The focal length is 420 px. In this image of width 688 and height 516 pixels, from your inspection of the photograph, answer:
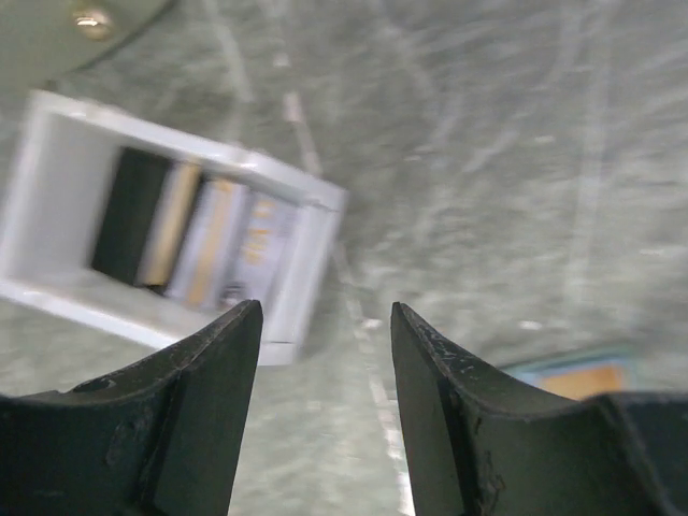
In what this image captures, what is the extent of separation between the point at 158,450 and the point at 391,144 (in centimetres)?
26.8

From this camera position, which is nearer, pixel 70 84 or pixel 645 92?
pixel 645 92

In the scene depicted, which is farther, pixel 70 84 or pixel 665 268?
pixel 70 84

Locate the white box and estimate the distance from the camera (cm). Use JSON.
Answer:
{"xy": [65, 172], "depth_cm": 26.1}

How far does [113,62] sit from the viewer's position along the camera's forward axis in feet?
1.021

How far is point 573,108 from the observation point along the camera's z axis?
290mm

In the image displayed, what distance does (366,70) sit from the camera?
299 millimetres

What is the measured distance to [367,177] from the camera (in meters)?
0.302

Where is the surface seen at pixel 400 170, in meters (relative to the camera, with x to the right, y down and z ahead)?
(0.041, -0.064, 0.300)

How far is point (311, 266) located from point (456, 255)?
0.343ft

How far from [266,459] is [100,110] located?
259mm

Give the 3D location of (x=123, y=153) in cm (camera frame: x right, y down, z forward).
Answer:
(-15.8, -7.7, 30.0)

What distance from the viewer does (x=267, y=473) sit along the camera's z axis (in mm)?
315

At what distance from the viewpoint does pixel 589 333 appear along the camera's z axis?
0.967ft

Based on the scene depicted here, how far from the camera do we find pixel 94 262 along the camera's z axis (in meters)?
0.300

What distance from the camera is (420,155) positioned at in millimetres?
298

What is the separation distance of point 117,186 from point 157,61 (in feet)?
0.320
